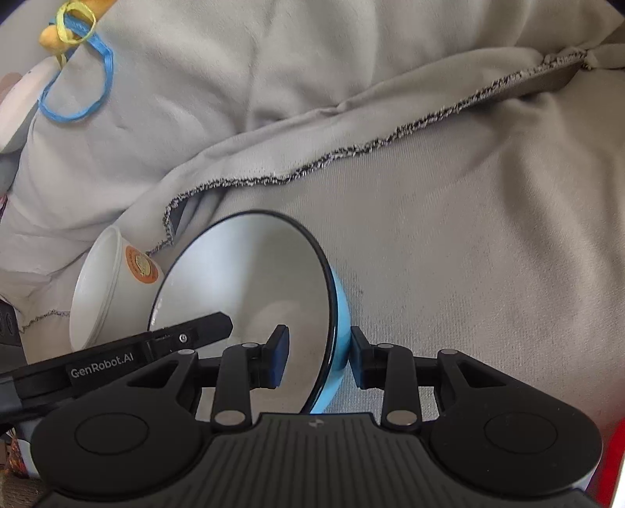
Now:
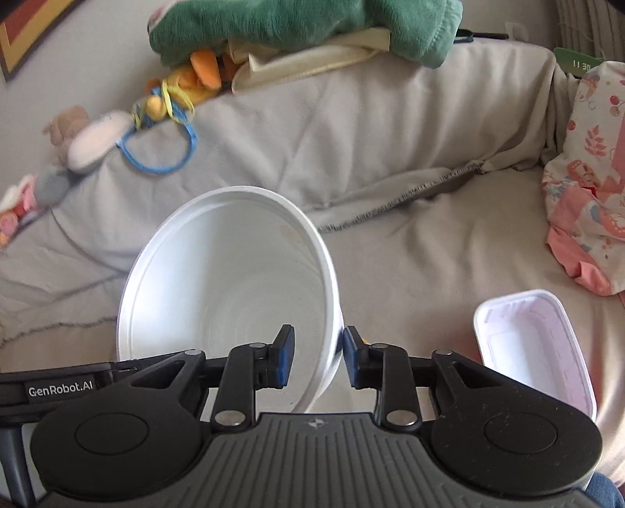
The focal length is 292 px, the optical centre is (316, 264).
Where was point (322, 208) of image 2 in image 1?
[335, 113]
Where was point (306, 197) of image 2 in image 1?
[305, 99]
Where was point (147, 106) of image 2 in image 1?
[43, 39]
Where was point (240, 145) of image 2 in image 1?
[174, 40]
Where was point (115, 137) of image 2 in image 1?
[34, 93]
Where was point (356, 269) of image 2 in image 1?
[402, 245]
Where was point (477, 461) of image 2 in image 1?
on the gripper
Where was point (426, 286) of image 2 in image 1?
[546, 304]
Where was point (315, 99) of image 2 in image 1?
out of view
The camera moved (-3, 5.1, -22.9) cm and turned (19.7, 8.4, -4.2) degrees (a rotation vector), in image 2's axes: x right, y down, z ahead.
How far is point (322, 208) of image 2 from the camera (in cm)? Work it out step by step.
Match in image 1: (335, 113)
Lens distortion: too large to triangulate
Depth by eye: about 57.1 cm
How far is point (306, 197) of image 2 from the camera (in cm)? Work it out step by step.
Match in image 1: (305, 99)
Lens distortion: too large to triangulate
Depth by eye: about 56.5 cm
